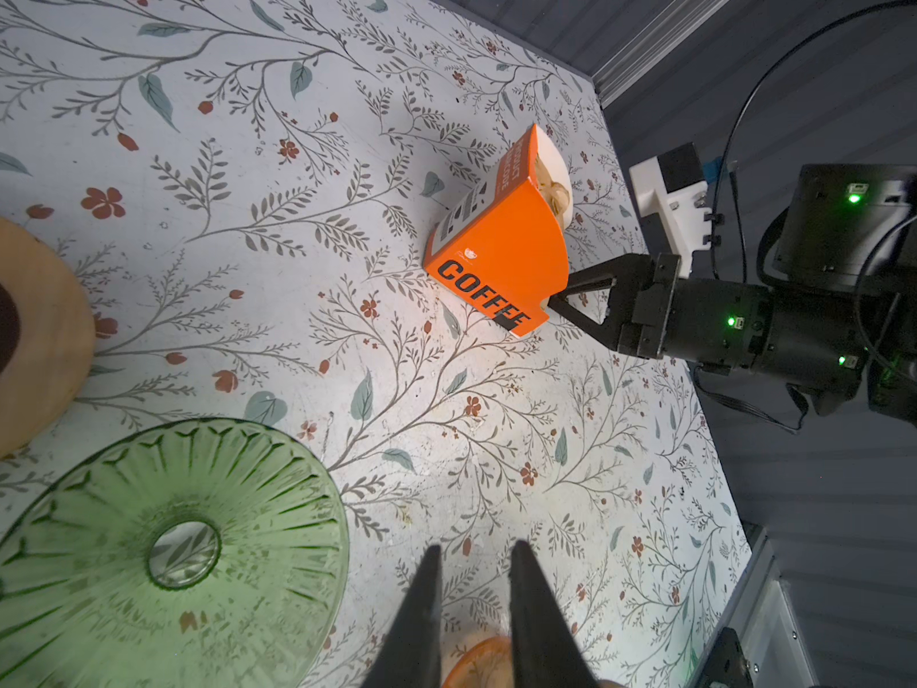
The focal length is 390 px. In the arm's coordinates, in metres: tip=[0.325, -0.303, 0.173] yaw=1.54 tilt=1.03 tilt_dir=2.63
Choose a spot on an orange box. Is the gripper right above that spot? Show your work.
Orange box: at (497, 251)
Spot straight below the gripper: (349, 549)
Gap right in the image ~ 0.090 m
Gap up in the image ~ 0.173 m
Image right, in the arm's axes = (cos(yaw), sin(yaw)) = (cos(1.54), sin(1.54)) = (0.031, 1.000)
Image up, in the arm's axes = (-sin(yaw), cos(yaw)) = (-1.000, 0.031)
Move = gap right * image right + gap up * image up = 0.090 * (0.031, 1.000) + 0.173 * (-1.000, 0.031) = (-0.170, 0.095) m
New position = tip + move = (0.325, -0.303) + (-0.170, 0.095) = (0.155, -0.208) m
Length of the move = sqrt((-0.170)**2 + 0.095**2) = 0.195 m
Lined up (within 0.02 m)? 0.195 >= 0.02, so no
